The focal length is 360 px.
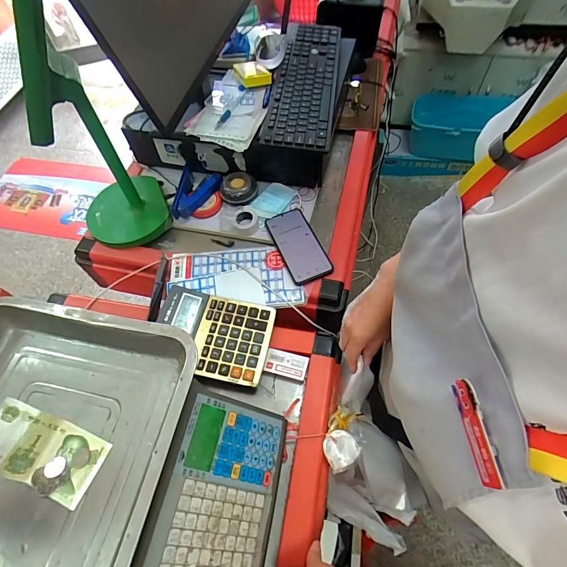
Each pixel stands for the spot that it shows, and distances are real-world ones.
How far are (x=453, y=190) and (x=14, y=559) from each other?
520 millimetres

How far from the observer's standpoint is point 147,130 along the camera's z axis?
708 millimetres

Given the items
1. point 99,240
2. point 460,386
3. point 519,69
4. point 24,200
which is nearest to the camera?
point 460,386

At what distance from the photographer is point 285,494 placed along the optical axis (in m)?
0.496

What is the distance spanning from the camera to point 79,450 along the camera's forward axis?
372 millimetres

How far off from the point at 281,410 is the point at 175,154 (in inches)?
22.00

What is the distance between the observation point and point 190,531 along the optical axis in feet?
1.248

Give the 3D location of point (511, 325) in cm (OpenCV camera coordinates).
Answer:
(15.3, 2.8, 24.1)

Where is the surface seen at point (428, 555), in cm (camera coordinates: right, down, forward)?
(44.1, 83.0, 109.7)

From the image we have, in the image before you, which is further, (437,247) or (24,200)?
(24,200)

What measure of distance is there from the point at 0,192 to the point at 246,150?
6.441 feet

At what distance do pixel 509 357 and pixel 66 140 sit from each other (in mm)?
2345

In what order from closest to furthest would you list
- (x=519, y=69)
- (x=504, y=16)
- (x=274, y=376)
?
(x=274, y=376)
(x=504, y=16)
(x=519, y=69)

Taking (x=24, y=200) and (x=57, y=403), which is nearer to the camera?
(x=57, y=403)

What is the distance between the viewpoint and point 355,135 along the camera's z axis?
2.731 feet

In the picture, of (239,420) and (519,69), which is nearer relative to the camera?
(239,420)

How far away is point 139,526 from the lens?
0.306 metres

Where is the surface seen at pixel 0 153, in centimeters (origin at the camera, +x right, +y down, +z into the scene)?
(-159.8, -73.5, 202.9)

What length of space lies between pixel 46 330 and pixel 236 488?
0.299 metres

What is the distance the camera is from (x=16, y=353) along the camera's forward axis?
429 millimetres

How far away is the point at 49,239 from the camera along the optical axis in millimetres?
1792

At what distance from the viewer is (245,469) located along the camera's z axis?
1.447 feet

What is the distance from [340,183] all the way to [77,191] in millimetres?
1667
